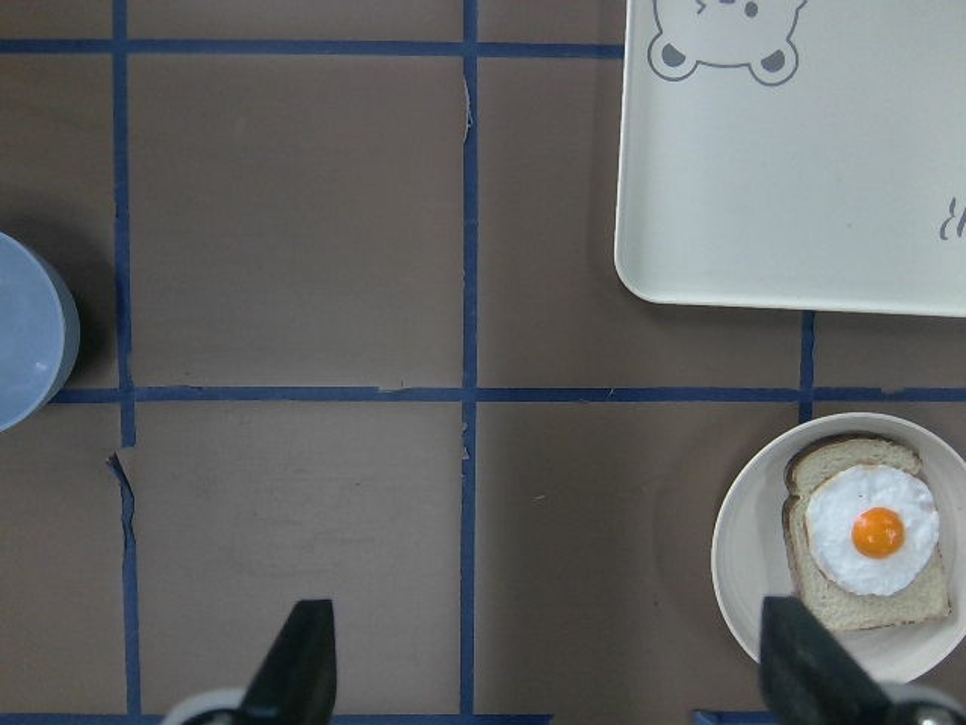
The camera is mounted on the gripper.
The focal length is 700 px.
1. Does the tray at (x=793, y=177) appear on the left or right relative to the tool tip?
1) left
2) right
2
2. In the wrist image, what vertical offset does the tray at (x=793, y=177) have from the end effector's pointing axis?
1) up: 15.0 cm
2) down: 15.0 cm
1
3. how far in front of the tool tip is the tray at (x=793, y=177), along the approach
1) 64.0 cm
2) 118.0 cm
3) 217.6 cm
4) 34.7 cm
4
